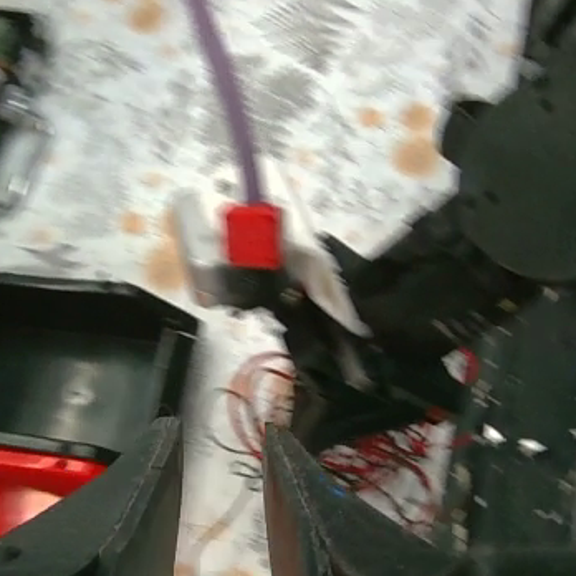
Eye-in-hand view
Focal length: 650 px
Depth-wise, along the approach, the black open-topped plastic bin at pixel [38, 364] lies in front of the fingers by twenty-four centimetres.
